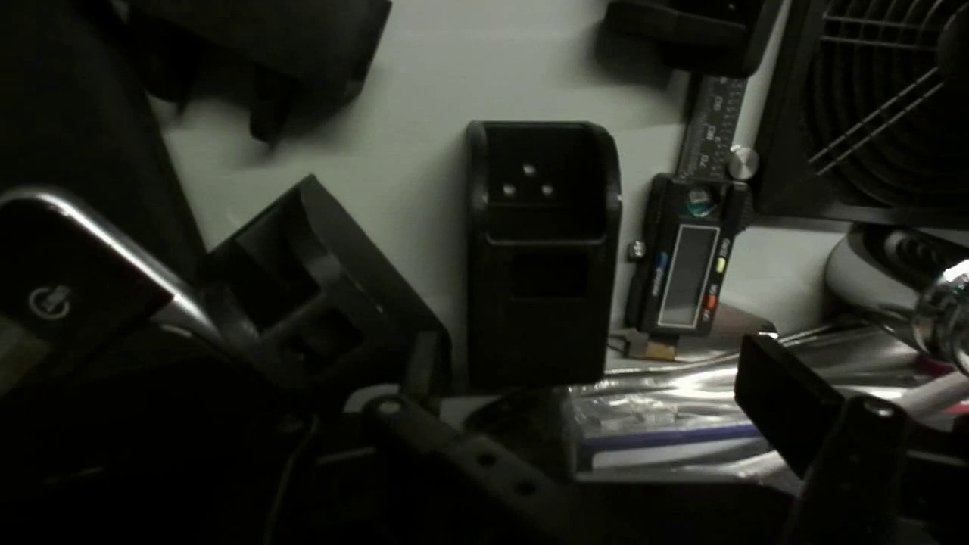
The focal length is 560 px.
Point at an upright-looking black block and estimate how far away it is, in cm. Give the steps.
Position in the image: (541, 303)
Edges: (543, 122), (543, 386)
Apparent size = 386 - 122 = 264 px
Actual size ≈ 8.8 cm
Depth = focal length · actual size / apparent size = 560 · 8.8 / 264 = 18.7 cm
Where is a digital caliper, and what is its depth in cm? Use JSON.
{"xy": [690, 265], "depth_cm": 20.5}
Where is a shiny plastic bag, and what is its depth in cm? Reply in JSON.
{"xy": [667, 409], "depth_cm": 21.5}
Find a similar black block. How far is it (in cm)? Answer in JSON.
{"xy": [325, 279], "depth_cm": 16.7}
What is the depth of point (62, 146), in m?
0.166
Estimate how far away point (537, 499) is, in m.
0.082
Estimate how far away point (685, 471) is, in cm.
20.0
